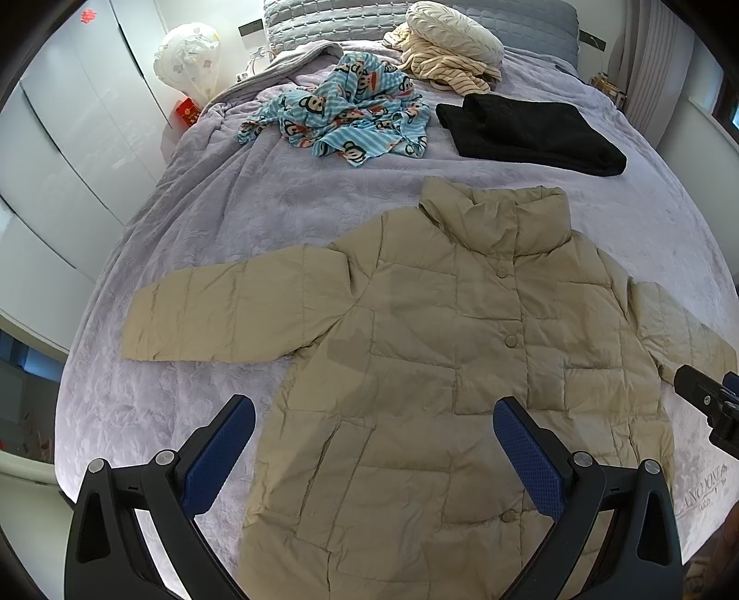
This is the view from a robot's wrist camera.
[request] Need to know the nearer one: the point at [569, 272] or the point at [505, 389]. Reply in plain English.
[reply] The point at [569, 272] and the point at [505, 389] differ in depth, and the closer of them is the point at [505, 389].
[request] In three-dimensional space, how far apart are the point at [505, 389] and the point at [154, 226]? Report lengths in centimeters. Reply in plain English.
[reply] As the crow flies, the point at [505, 389] to the point at [154, 226] is 74.1 centimeters.
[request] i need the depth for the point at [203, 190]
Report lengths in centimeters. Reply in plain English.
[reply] In this image, the depth of the point at [203, 190] is roughly 51.9 centimeters.
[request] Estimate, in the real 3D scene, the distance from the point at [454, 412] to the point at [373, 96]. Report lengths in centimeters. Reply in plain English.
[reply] The vector from the point at [454, 412] to the point at [373, 96] has a length of 76.1 centimeters.
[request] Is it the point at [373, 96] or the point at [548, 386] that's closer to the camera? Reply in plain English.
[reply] Measured from the camera, the closer of the point at [373, 96] and the point at [548, 386] is the point at [548, 386].
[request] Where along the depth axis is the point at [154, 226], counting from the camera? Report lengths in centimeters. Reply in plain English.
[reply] From the lens, the point at [154, 226] is about 49.0 centimeters away.
